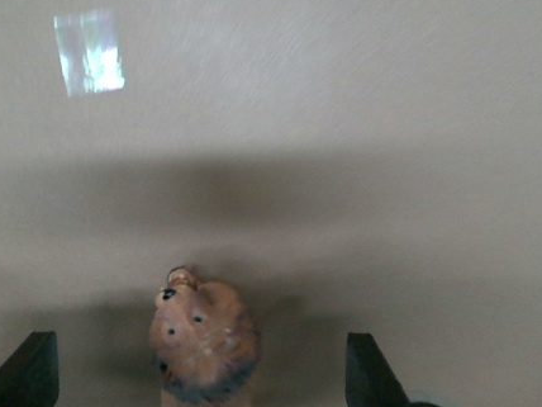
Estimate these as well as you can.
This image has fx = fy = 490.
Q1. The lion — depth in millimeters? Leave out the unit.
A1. 136

